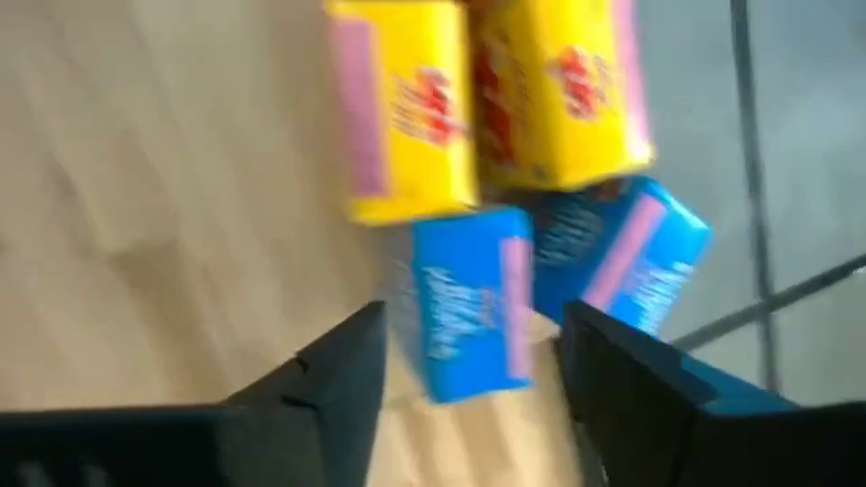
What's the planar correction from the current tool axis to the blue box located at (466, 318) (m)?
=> 0.002 m to the left; 0.025 m down
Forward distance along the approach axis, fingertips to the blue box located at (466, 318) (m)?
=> 0.044 m
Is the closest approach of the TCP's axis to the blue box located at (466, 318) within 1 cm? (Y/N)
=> N
